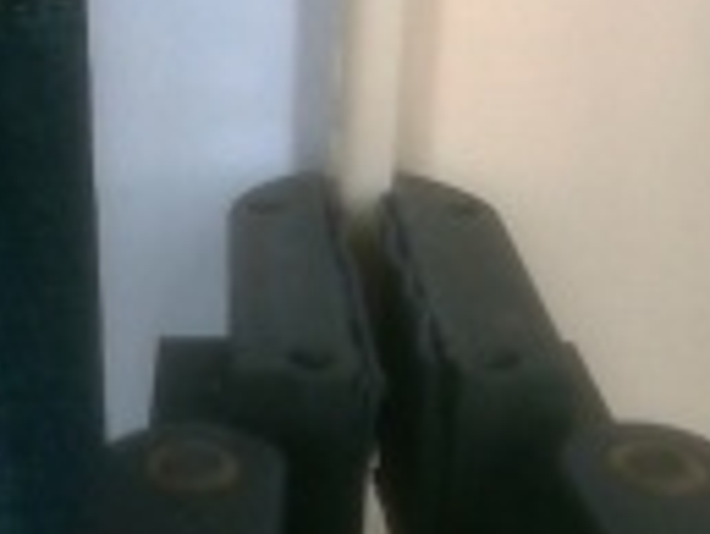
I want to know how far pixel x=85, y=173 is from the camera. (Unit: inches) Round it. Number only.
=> 4
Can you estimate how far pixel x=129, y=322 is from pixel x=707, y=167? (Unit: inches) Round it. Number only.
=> 2
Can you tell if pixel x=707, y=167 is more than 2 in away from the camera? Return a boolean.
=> True
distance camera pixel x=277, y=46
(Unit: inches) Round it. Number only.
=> 4
